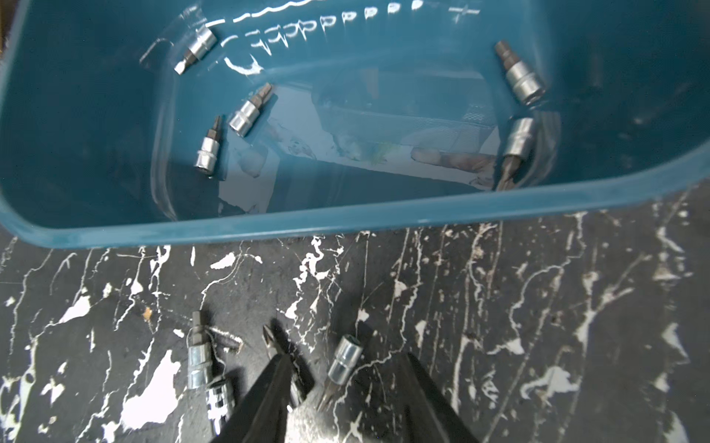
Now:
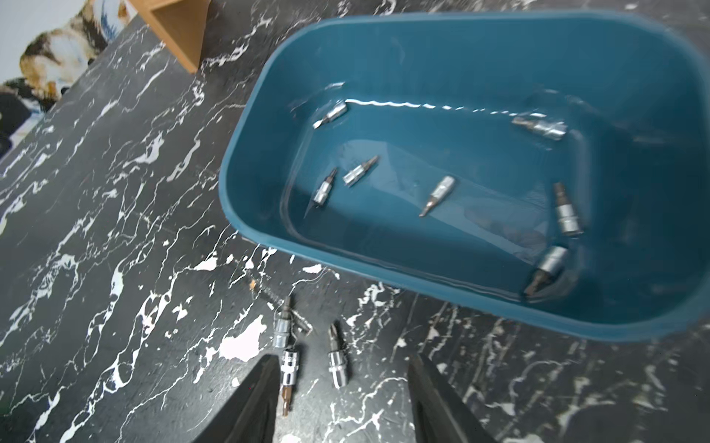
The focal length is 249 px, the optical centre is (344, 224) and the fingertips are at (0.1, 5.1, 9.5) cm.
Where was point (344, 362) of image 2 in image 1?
[294, 370]
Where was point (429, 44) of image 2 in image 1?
out of view
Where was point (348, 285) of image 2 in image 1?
[277, 266]
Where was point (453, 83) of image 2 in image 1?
out of view
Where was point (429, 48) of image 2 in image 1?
out of view
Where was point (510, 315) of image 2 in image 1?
[494, 211]
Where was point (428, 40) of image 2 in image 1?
out of view
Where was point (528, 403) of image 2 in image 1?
[537, 330]
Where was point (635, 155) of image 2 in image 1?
out of view
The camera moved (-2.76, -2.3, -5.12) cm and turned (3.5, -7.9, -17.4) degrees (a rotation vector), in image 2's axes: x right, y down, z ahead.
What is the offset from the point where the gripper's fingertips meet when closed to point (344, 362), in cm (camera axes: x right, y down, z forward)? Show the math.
Match in image 1: (294, 370)
Lens distortion: small
With the camera's turn undone = (294, 370) rotated by (-3.5, 7.9, 17.4) degrees = (284, 369)
Disparity in x = 284 − 344 = -60 px
Pixels from centre = 284 − 344 = -60 px
Depth = (focal length × move right − pixels from centre × move ahead) ÷ disparity = (249 × (-2.76) − (-60) × (-5.12)) ÷ (-60) = (-687.24 − 307.2) ÷ (-60) = -994.44 ÷ (-60) = 16.6 cm
Right of the camera ≈ 0.0 cm
Down from the camera ≈ 8.6 cm
From the fingertips = (right, down, depth) − fingertips = (0.0, 8.6, 16.6) − (0.1, 5.1, 9.5) = (-0.1, 3.5, 7.1) cm
If I closed now, would that point be between the fingertips? no
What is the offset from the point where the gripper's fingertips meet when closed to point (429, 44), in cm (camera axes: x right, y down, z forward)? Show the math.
Match in image 1: out of view, so can't triangulate
Depth by eye ≈ 17.9 cm
Right of the camera ≈ 6.2 cm
Down from the camera ≈ -12.1 cm
From the fingertips = (right, down, depth) − fingertips = (6.2, -12.1, 17.9) − (0.1, 5.1, 9.5) = (6.1, -17.2, 8.4) cm
If I closed now, would that point be between the fingertips? no
